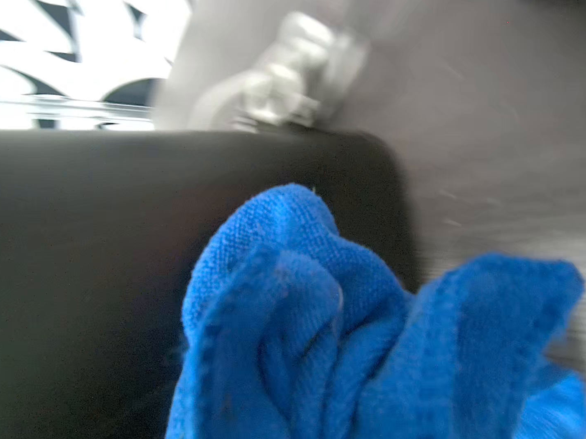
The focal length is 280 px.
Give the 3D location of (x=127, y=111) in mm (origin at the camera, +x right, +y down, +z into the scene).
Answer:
(-415, -253, 710)

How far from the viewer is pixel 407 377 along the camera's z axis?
6.3 cm

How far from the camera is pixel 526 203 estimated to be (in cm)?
11.9

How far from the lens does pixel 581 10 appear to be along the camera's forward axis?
3.89 inches

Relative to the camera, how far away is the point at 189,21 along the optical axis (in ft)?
1.395

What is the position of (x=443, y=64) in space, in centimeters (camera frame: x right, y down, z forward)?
(7.7, -7.4, 13.9)

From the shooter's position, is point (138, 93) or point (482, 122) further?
point (138, 93)

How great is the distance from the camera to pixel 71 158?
9.4 cm

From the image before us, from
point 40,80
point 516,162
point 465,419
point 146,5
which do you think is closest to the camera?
point 465,419

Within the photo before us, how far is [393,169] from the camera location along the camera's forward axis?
0.553 ft

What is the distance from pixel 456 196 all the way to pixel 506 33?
6.9 cm

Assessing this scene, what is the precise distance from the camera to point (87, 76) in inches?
22.96

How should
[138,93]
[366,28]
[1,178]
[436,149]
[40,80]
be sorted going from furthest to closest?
1. [138,93]
2. [40,80]
3. [366,28]
4. [436,149]
5. [1,178]

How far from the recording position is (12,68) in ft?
1.725

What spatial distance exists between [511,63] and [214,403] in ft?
0.524

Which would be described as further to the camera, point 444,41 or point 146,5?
point 146,5

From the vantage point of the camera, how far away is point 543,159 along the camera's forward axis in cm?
11.3

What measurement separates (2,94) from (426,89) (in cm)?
81.3

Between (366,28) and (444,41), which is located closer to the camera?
(444,41)

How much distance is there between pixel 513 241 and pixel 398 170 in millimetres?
68

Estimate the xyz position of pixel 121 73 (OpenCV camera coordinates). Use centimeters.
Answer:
(-35.6, -28.3, 58.9)

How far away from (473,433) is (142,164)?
0.407ft

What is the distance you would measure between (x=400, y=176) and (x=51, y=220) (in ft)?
0.530
